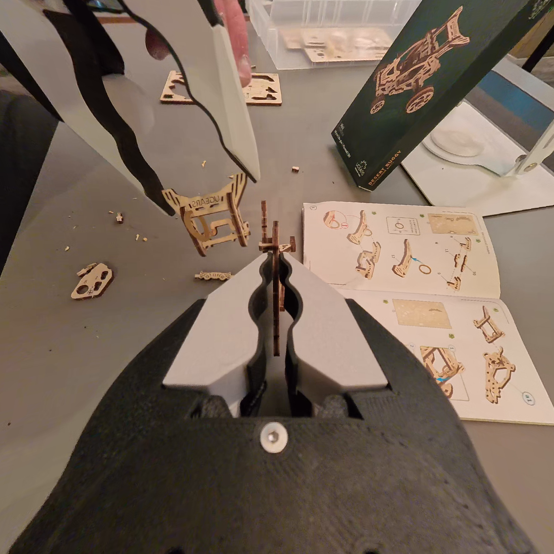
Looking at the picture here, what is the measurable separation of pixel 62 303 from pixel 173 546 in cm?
20.2

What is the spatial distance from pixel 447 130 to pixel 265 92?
0.251 metres

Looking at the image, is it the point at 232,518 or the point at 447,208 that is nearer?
the point at 232,518

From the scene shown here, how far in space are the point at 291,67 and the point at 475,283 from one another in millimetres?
426

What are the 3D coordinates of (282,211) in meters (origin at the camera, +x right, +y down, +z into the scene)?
(0.005, -0.065, 0.232)

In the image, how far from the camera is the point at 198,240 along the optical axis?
15.4 cm

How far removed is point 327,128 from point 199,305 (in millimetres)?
313

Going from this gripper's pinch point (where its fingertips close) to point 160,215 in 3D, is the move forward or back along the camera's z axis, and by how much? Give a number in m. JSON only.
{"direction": "forward", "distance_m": 0.070}

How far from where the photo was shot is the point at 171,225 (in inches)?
8.54

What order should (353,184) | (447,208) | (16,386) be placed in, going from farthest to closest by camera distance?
(353,184)
(447,208)
(16,386)

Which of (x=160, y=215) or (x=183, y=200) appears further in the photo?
(x=160, y=215)

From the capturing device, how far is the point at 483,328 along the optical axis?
0.177 m

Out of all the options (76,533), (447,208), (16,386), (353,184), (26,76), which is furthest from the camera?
(353,184)

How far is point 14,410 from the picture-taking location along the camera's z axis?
141mm

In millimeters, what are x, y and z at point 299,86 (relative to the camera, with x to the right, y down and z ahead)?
(35, -295, 360)

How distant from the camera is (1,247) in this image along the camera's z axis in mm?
197

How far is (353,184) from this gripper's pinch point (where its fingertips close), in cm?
16.0

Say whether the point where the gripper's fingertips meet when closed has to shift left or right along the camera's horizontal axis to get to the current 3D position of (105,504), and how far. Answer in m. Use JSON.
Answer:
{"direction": "left", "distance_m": 0.030}

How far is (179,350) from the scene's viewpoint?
7.3 centimetres

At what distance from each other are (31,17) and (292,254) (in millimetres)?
181

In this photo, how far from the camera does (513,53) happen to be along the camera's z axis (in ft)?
6.872

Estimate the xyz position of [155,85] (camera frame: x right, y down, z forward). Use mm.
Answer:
(-178, -281, 342)

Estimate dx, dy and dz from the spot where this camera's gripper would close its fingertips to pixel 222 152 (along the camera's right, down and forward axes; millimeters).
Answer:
(-65, -132, 122)

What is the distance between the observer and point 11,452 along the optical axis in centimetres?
13.2

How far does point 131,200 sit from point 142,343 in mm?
147

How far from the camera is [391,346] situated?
0.246ft

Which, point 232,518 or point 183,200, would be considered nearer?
point 232,518
